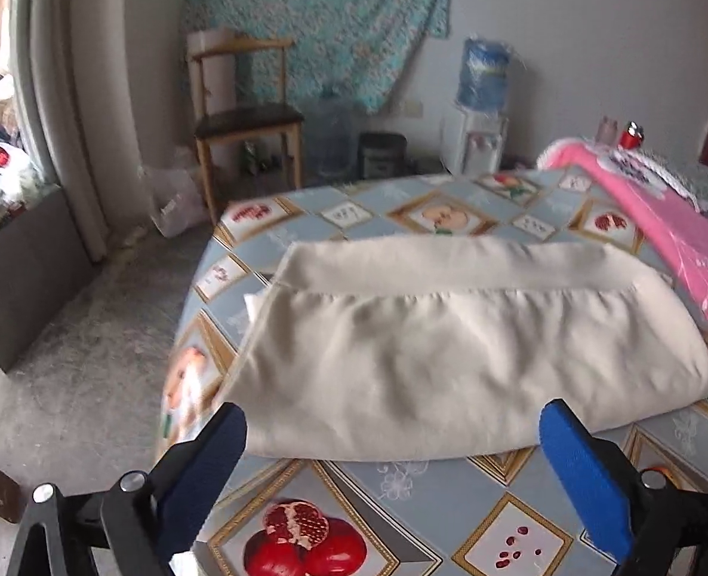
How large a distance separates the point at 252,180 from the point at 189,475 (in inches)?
72.96

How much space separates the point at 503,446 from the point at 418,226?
343 millimetres

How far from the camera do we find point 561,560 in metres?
0.17

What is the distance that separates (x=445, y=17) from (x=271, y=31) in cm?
87.8

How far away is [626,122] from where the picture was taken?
1.79m

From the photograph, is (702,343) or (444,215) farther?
(444,215)

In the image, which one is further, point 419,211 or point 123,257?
point 123,257

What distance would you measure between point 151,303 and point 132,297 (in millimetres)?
103

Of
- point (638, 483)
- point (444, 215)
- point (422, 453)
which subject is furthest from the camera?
point (444, 215)

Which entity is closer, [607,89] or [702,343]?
[702,343]

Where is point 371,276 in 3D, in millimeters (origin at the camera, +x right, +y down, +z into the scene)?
(18, -11, 375)

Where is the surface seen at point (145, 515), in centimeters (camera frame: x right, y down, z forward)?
(-4.8, 4.9, 6.0)

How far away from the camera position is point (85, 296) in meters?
1.12

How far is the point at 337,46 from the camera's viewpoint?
1.58 metres

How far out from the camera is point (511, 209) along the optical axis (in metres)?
0.56

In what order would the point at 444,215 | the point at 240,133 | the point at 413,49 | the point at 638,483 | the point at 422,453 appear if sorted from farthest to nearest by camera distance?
the point at 413,49
the point at 240,133
the point at 444,215
the point at 422,453
the point at 638,483

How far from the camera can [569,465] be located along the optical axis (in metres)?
0.08

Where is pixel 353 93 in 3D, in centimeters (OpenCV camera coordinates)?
(-2.3, -101.5, 173.3)

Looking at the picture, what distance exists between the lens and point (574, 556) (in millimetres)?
168

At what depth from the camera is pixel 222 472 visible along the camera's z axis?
92mm

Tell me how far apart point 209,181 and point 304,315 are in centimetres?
114.4

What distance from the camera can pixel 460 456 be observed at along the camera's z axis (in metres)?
0.23

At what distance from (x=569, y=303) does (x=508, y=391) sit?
0.14m
